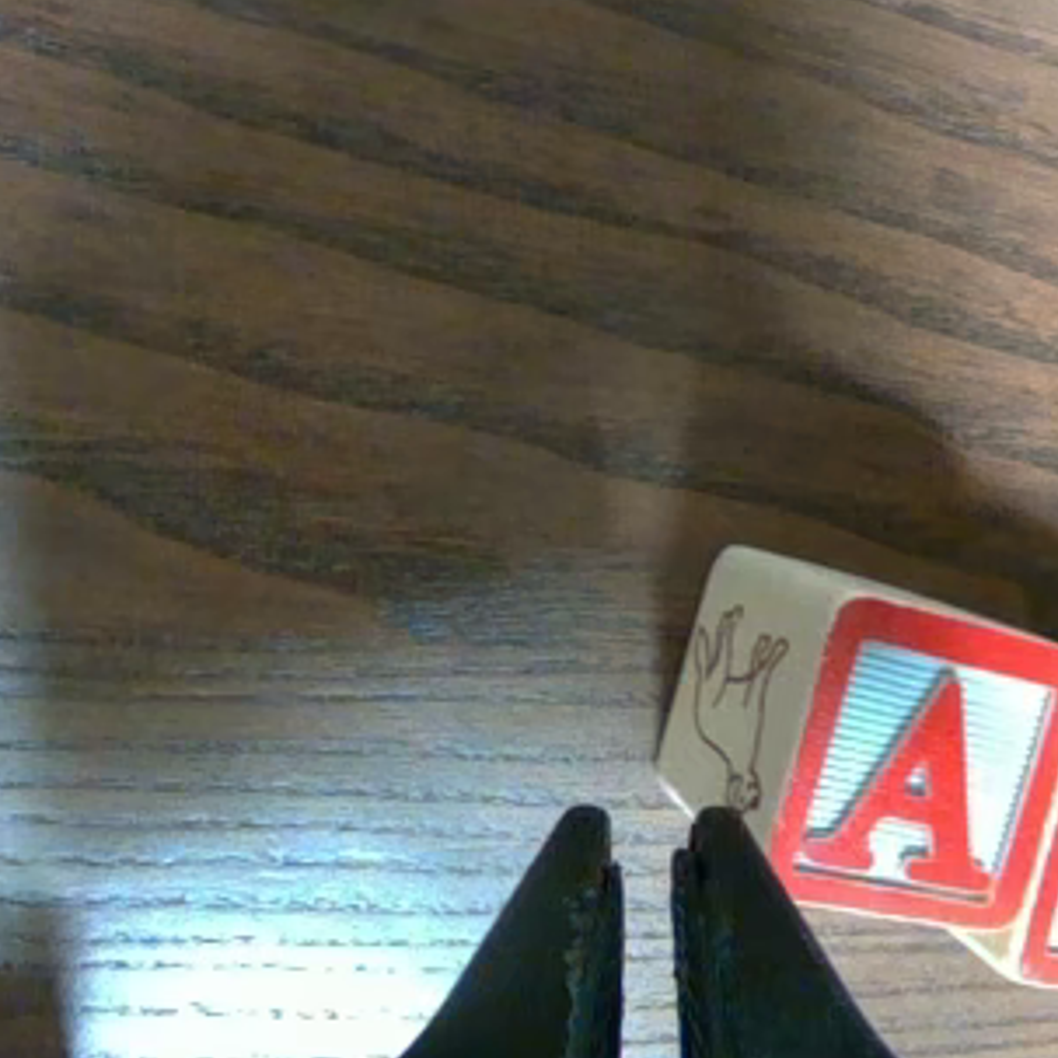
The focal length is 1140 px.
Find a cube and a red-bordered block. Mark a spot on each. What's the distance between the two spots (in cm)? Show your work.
Cube: at (867, 724), depth ~ 10.4 cm
Red-bordered block: at (930, 755), depth ~ 10.6 cm
Offset across the image ~ 0.7 cm
Depth offset = 10.6 - 10.4 = 0.2 cm
Total distance = sqrt(offset across the image**2 + depth offset**2) = sqrt(0.7**2 + 0.2**2) = 0.7 cm
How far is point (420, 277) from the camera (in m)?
0.117
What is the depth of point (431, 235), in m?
0.117
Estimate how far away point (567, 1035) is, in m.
0.065
